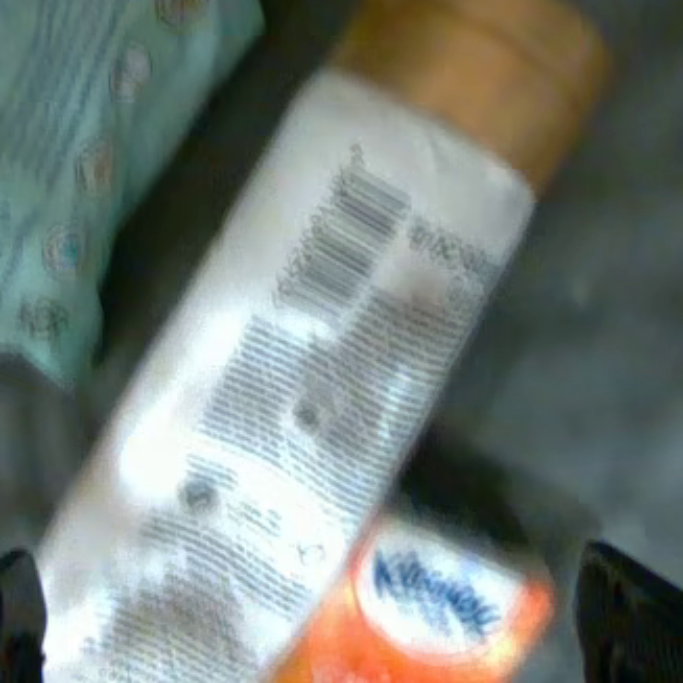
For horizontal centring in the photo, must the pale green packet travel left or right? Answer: right
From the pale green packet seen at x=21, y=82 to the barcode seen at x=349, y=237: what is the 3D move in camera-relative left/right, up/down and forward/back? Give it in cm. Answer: right by 6.4 / down by 3.4 / back by 1.9
